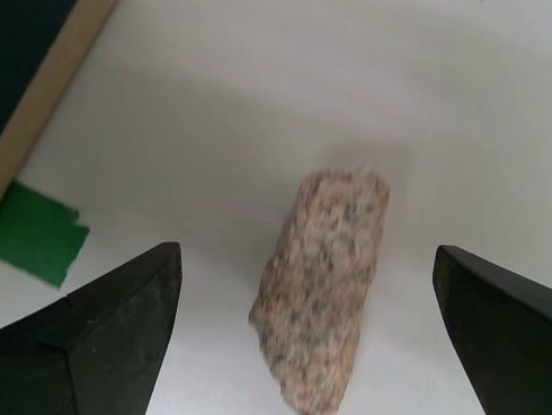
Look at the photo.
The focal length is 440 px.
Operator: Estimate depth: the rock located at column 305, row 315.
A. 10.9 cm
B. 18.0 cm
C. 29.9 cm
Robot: A
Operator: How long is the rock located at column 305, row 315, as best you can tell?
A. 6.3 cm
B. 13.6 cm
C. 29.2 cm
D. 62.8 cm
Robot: A
